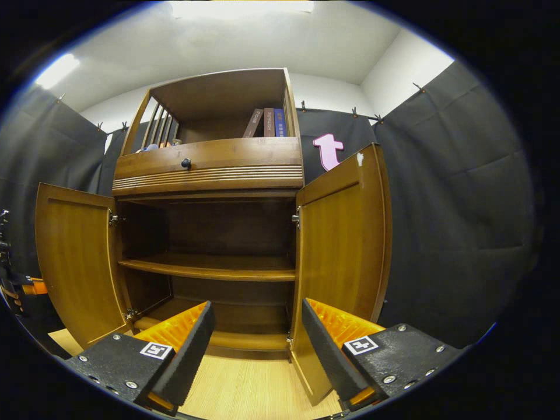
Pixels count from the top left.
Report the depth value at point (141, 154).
43.0 cm
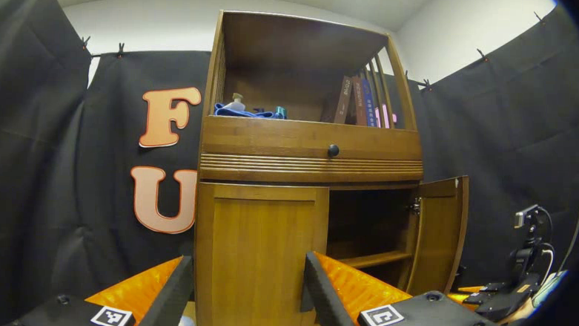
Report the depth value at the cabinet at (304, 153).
51.0 cm
